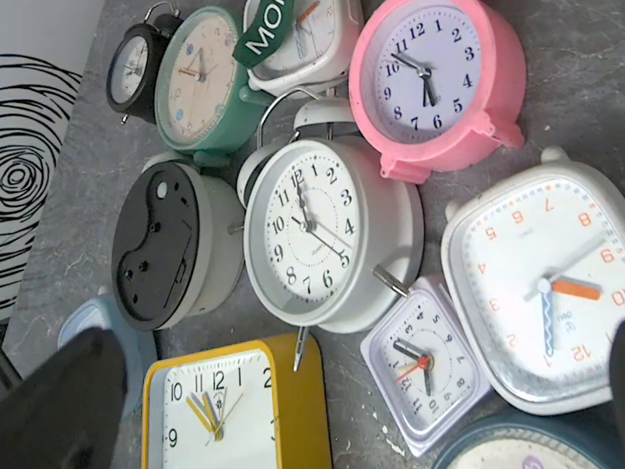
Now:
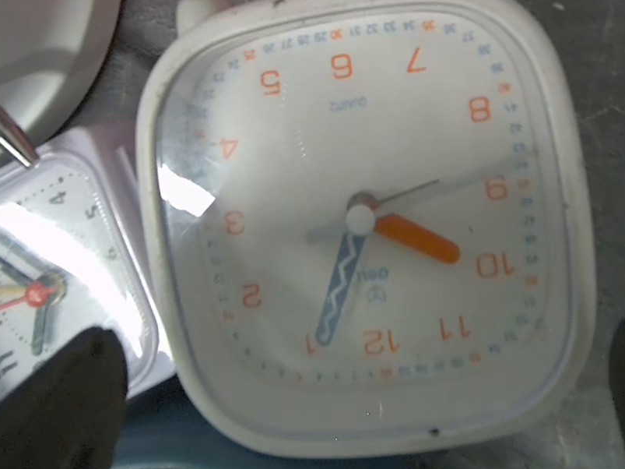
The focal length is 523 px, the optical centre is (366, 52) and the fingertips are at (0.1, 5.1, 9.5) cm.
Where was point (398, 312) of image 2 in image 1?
[583, 333]
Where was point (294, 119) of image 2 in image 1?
[505, 247]
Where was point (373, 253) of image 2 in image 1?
[559, 303]
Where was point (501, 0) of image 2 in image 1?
[576, 166]
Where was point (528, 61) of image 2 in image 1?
[599, 190]
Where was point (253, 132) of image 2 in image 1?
[490, 258]
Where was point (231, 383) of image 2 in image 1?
[515, 383]
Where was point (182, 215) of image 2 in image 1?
[471, 305]
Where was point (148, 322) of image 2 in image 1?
[473, 365]
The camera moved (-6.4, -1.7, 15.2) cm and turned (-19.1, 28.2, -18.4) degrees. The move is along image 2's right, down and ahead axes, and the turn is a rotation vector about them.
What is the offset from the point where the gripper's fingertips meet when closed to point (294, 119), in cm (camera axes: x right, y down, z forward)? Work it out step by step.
Same point in image 1: (505, 247)
Lens distortion: small, but non-square pixels can throw off triangulation
Estimated depth ≈ 11.4 cm
Right of the camera = (x - centre x) · depth / focal length = (294 - 366) · 11.4 / 523 = -1.6 cm
Down from the camera = (y - centre y) · depth / focal length = (119 - 52) · 11.4 / 523 = 1.5 cm
From the fingertips = (right, down, depth) - fingertips = (-1.6, 1.5, 11.4) - (0.1, 5.1, 9.5) = (-1.7, -3.6, 1.9) cm
Would the fingertips close on that exact spot? no
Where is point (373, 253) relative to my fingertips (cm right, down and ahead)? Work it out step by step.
Same point in image 1: (559, 303)
Lens distortion: small, but non-square pixels can throw off triangulation
Estimated depth ≈ 11.3 cm
Right of the camera ≈ 0.2 cm
Down from the camera ≈ 4.0 cm
From the fingertips = (right, down, depth) - fingertips = (0.2, 4.0, 11.3) - (0.1, 5.1, 9.5) = (0.1, -1.1, 1.8) cm
Would the fingertips close on that exact spot? no
